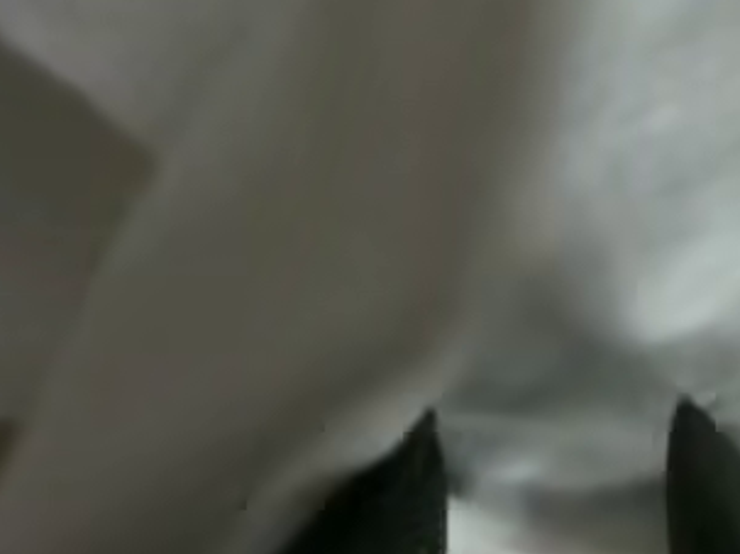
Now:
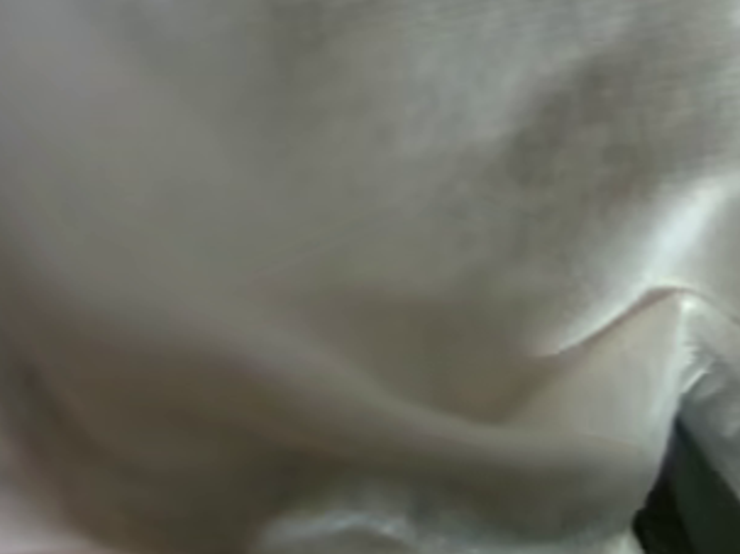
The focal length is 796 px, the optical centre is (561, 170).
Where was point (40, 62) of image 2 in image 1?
out of view
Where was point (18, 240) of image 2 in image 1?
out of view
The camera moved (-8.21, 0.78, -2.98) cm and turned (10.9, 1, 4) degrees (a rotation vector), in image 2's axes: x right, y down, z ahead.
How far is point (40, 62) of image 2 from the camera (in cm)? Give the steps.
Same point in image 1: out of view, so can't triangulate
Depth ~ 7.1 cm
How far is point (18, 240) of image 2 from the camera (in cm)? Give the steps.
Same point in image 1: out of view, so can't triangulate
Depth ~ 7.4 cm
